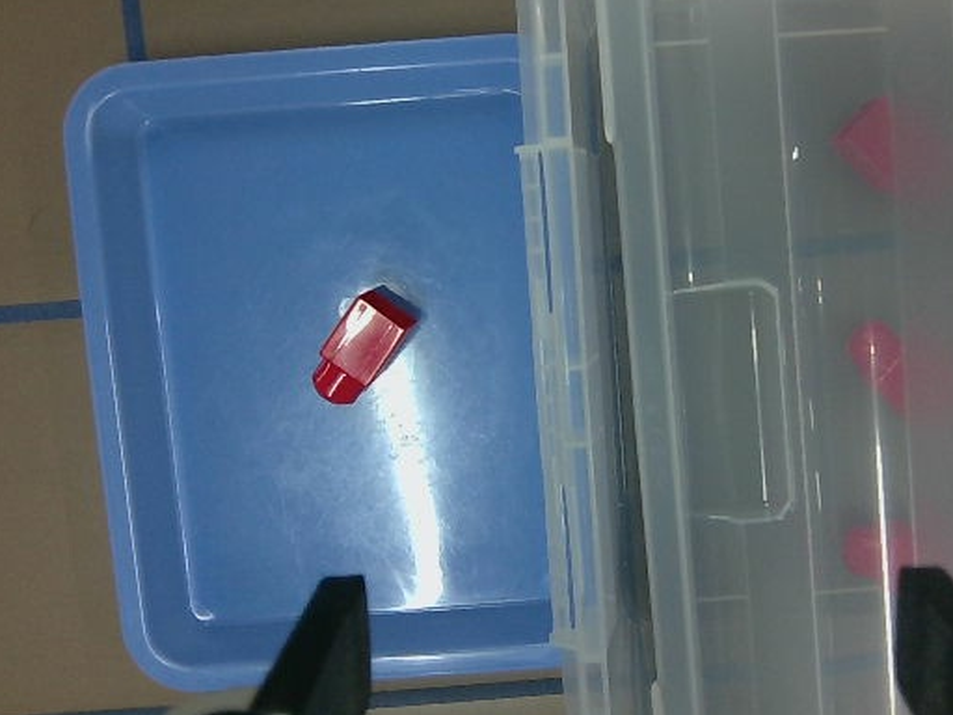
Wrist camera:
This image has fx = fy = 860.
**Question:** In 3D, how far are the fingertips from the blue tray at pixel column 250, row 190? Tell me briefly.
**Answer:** Something like 371 millimeters.

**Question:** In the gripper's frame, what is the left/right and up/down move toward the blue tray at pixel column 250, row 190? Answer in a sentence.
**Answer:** Move the gripper 182 millimeters to the left and 70 millimeters up.

